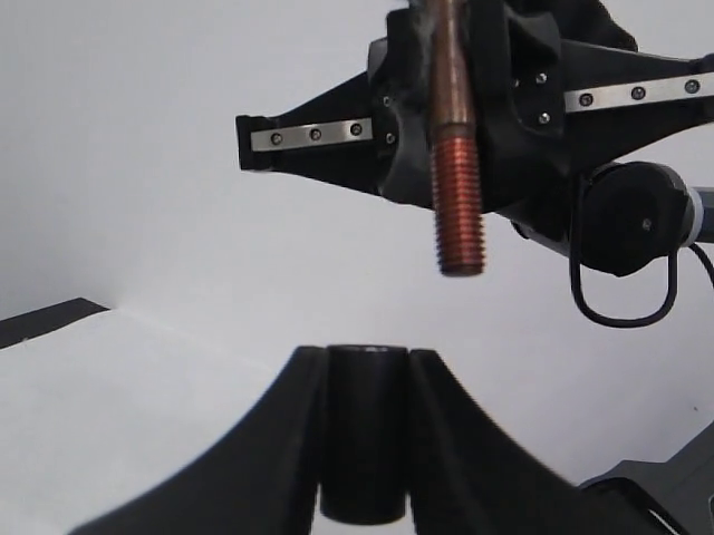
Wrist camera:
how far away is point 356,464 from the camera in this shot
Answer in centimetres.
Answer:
10.3 centimetres
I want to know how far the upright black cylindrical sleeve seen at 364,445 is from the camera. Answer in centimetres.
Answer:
10.3 centimetres
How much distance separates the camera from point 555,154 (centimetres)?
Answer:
15.9 centimetres
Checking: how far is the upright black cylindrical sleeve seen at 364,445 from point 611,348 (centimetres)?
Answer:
62.6 centimetres
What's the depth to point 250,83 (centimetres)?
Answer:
70.7 centimetres
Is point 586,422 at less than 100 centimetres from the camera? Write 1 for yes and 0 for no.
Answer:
1
